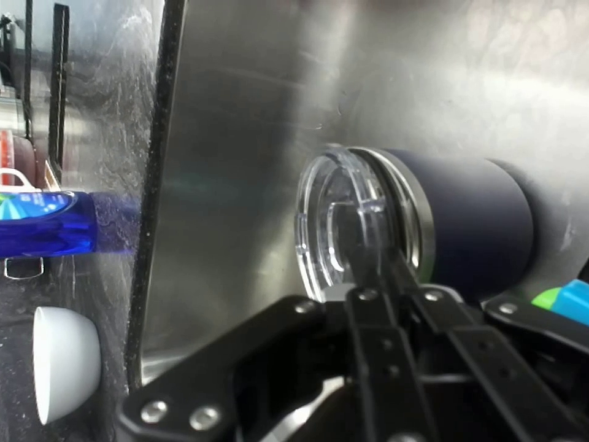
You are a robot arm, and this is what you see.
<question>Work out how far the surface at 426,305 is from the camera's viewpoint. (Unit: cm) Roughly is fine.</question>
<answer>Roughly 12 cm from the viewpoint.</answer>
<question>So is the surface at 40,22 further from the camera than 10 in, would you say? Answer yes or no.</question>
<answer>Yes</answer>
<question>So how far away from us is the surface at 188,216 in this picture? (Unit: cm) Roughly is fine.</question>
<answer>The camera is 38 cm from the surface at 188,216.</answer>
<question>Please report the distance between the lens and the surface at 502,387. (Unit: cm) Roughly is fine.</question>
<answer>That's 8 cm.</answer>
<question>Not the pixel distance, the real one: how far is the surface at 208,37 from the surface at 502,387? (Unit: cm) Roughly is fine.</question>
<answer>Estimated: 31 cm.</answer>
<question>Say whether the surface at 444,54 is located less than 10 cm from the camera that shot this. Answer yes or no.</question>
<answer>No</answer>
